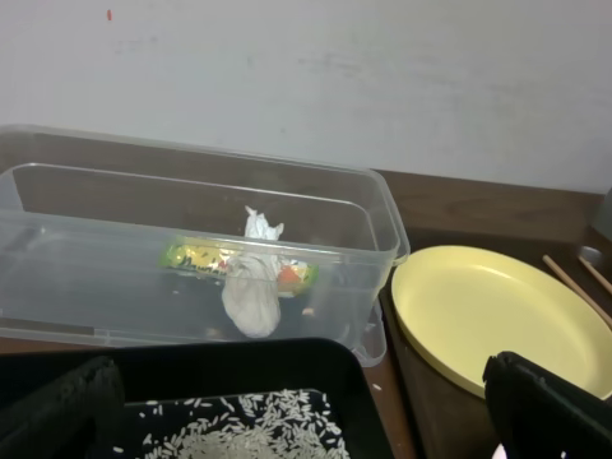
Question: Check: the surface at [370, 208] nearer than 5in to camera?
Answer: No

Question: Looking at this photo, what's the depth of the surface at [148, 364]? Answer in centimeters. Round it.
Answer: About 25cm

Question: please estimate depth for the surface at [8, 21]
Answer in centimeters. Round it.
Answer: About 51cm

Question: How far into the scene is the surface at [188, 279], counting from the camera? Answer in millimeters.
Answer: About 268mm

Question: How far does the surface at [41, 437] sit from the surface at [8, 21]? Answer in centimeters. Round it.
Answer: About 62cm

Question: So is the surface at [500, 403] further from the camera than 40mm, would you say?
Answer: Yes

